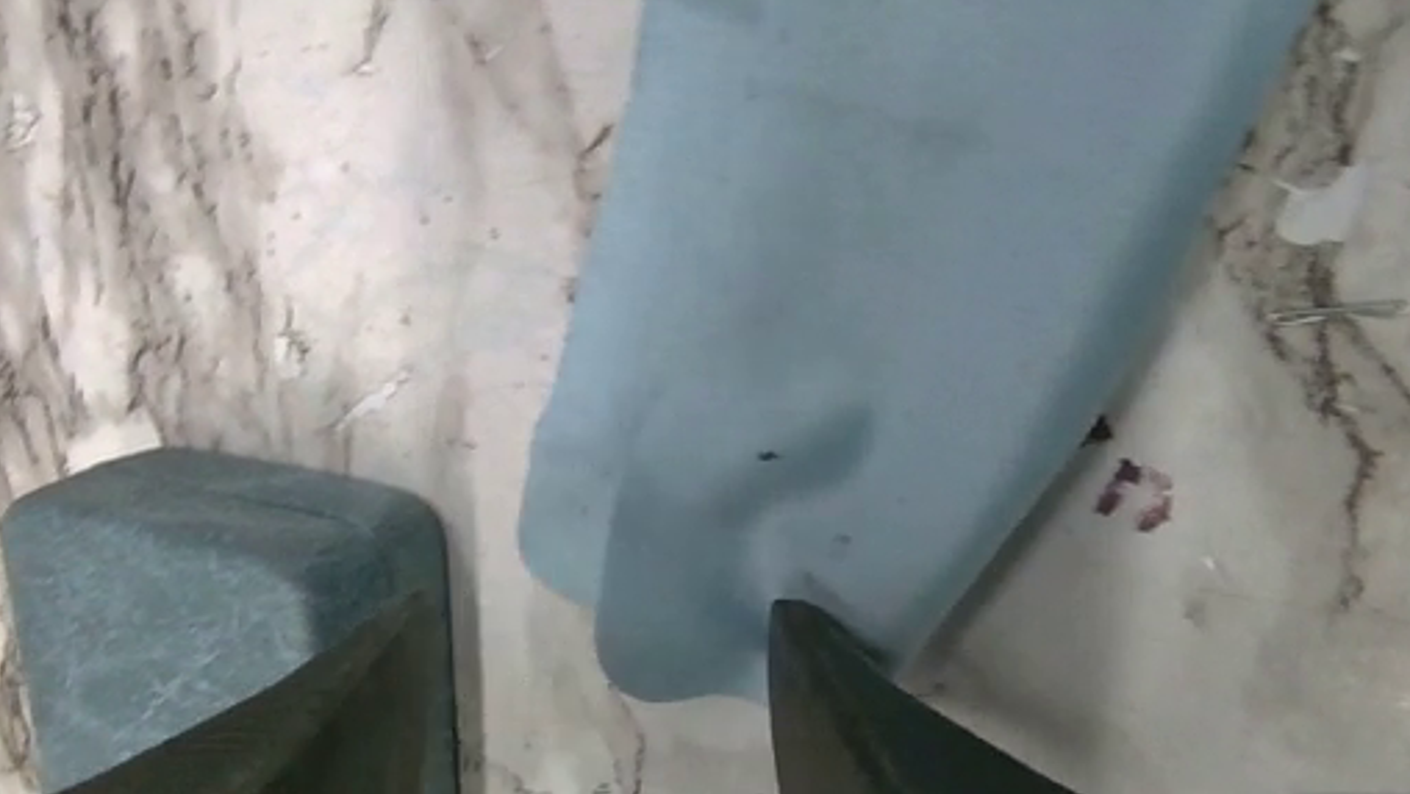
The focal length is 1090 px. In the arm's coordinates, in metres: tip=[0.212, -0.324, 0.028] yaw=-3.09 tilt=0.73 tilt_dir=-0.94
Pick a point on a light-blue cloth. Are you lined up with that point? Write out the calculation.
Light-blue cloth: at (964, 48)
Where the gripper would land if it went straight down: (629, 601)
Error right in the image ≈ 0.041 m
Error up in the image ≈ 0.073 m
Image right, in the arm's axes = (cos(yaw), sin(yaw)) = (cos(-3.09), sin(-3.09)) = (-0.999, -0.052)
Image up, in the arm's axes = (-sin(yaw), cos(yaw)) = (0.052, -0.999)
Move = error right × image right + error up × image up = 0.041 × (-0.999, -0.052) + 0.073 × (0.052, -0.999) = (-0.037, -0.075) m
New position = tip + move = (0.212, -0.324) + (-0.037, -0.075) = (0.175, -0.399) m
Distance to move = √((-0.037)² + (-0.075)²) = 0.084 m
Lined up (within 0.02 m)? 0.084 ≥ 0.02, so no
